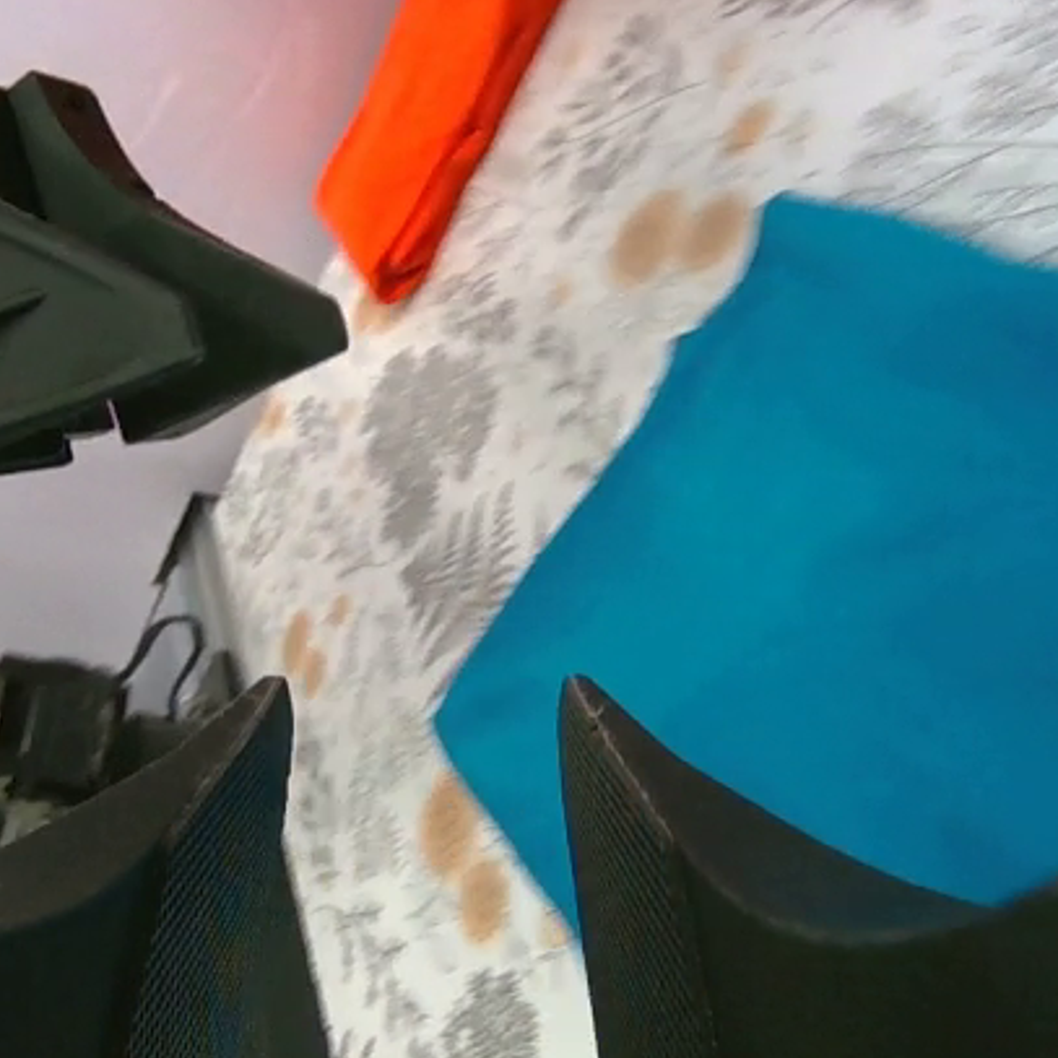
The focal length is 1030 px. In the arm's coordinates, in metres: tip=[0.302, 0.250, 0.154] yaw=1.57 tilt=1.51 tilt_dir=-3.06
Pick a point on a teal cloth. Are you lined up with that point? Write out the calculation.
Teal cloth: at (913, 565)
Going straight down, the gripper lands at: (963, 851)
Offset right in the image: about 0.011 m (measured in the arm's xy plane; from this camera angle, the point appears left of the landing spot)
Offset up in the image: about 0.063 m
Image right, in the arm's axes = (cos(yaw), sin(yaw)) = (cos(1.57), sin(1.57)) = (0.001, 1.000)
Image up, in the arm's axes = (-sin(yaw), cos(yaw)) = (-1.000, 0.001)
Move = offset right * image right + offset up * image up = 0.011 * (0.001, 1.000) + 0.063 * (-1.000, 0.001) = (-0.063, 0.011) m
Target = tip + move = (0.302, 0.250) + (-0.063, 0.011) = (0.239, 0.261) m
Distance to move = sqrt((-0.063)^2 + 0.011^2) = 0.064 m
Lined up (within 0.02 m)? 0.064 >= 0.02, so no
